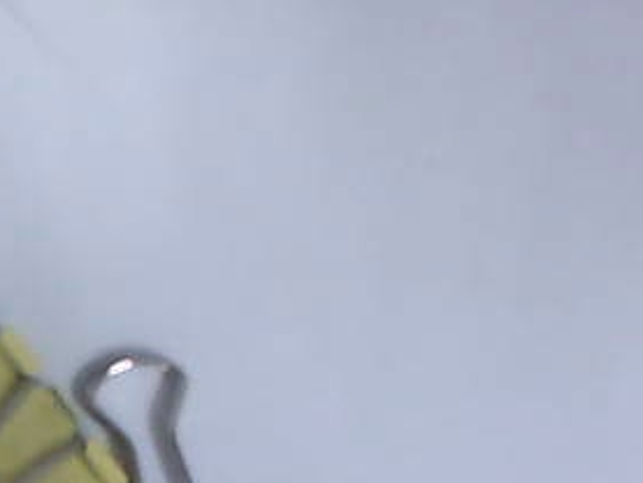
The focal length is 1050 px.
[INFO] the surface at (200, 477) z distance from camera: 14 cm.
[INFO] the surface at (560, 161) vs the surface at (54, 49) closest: The surface at (54, 49).
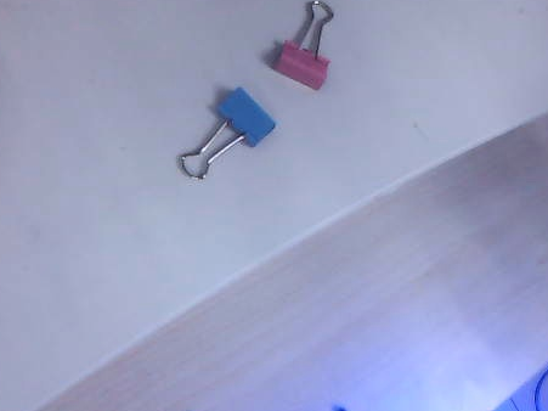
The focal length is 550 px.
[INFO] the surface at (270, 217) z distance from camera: 27 cm.
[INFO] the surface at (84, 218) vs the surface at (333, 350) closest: The surface at (84, 218).
